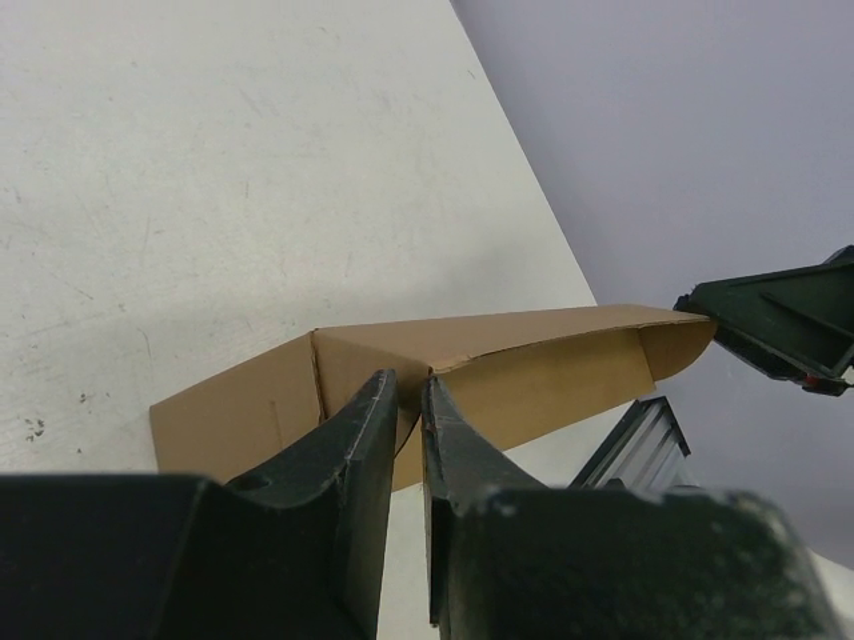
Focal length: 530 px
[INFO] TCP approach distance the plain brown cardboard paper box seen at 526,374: 7.6 centimetres.
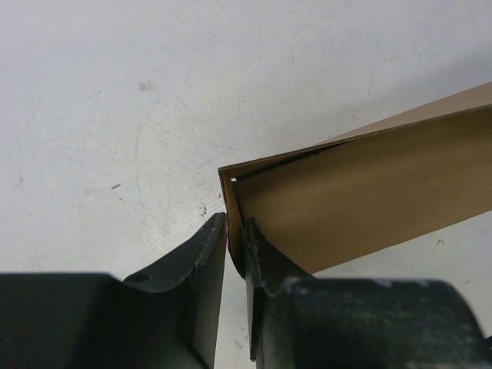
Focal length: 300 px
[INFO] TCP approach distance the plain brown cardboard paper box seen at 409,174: 3.1 centimetres.
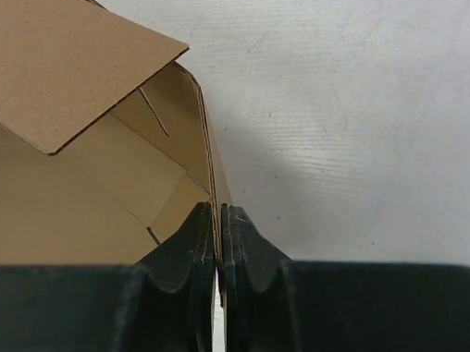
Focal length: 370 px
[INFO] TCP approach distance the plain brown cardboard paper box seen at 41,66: 0.9 centimetres.
